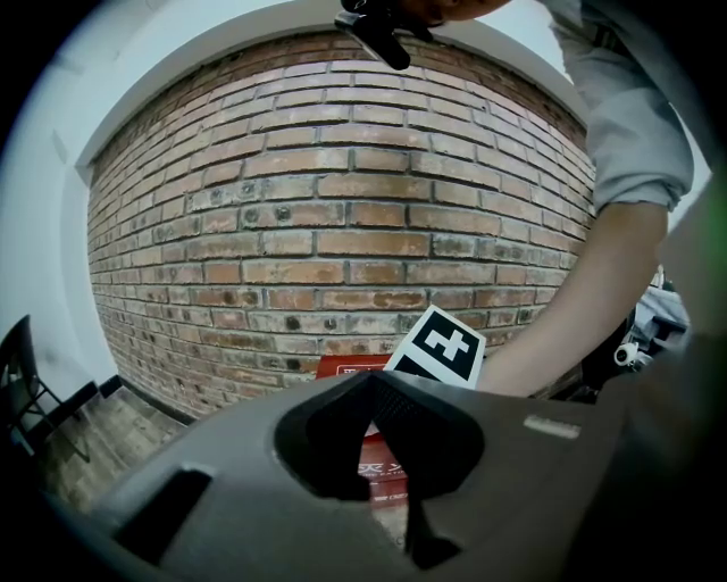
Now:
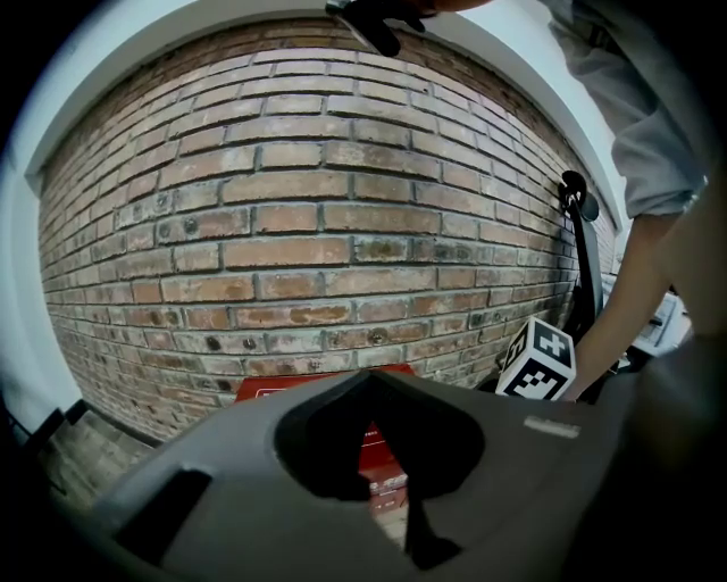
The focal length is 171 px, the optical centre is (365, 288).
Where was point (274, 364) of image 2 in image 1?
[350, 344]
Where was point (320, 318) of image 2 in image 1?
[399, 303]
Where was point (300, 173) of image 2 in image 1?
[390, 177]
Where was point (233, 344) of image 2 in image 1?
[313, 324]
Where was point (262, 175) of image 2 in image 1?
[356, 175]
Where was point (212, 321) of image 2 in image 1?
[297, 301]
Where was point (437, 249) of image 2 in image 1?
[497, 249]
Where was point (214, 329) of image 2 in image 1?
[296, 309]
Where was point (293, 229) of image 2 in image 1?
[384, 224]
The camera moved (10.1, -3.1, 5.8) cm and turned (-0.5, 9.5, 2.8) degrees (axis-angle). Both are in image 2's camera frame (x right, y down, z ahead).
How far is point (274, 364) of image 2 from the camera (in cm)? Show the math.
In image 1: (350, 344)
Lens distortion: too large to triangulate
Depth by eye ≈ 32.5 cm
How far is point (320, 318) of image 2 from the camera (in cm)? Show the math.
In image 1: (399, 303)
Lens distortion: small
With the camera's turn undone = (399, 303) rotated by (0.5, -9.5, -2.8) degrees = (371, 300)
Disparity in x = 371 − 320 = 51 px
Pixels from centre = 371 − 365 = 6 px
Depth = (focal length × move right − pixels from centre × move ahead) / disparity = (171 × 10.1 − 6 × 5.8) / 51 = (1727.1 − 34.8) / 51 = 1692.3 / 51 = 33.2 cm
